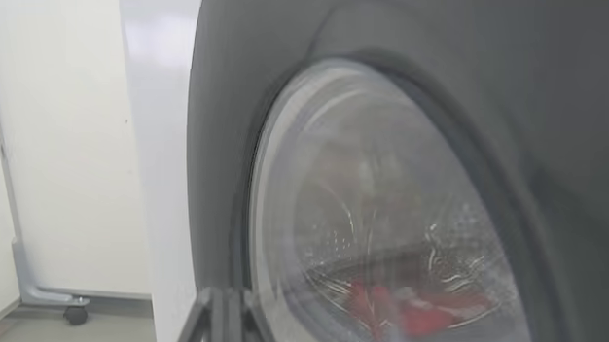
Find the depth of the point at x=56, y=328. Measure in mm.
1087 mm
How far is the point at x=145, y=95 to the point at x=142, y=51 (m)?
0.038 m
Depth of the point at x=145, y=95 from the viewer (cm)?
42.8 cm
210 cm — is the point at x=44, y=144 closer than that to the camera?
Yes
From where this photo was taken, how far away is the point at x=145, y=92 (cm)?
42.8 cm
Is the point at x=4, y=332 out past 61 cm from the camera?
Yes
